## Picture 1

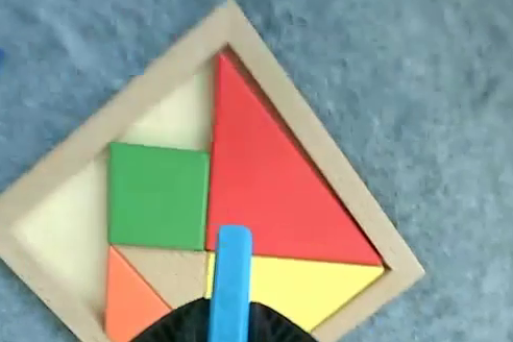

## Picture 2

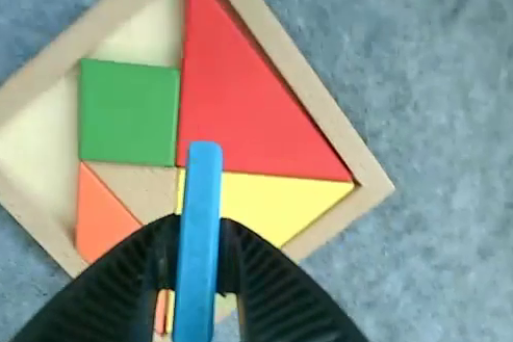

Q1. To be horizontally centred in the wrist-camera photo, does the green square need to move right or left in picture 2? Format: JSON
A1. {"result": "right"}

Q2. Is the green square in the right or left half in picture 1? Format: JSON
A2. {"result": "left"}

